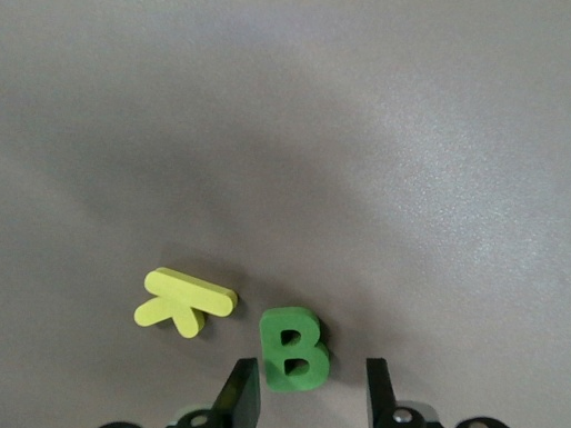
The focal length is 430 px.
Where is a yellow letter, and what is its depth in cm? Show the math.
Pixel: (184, 301)
Endpoints: (179, 331), (195, 277)
Apparent size = √((195 - 179)² + (331 - 277)²) = 56 px
Physical size ≈ 2.1 cm
Depth = focal length · physical size / apparent size = 430 · 2.1 / 56 = 16.1 cm
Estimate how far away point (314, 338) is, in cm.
16.0
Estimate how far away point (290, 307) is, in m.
0.16
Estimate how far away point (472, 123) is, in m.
0.16
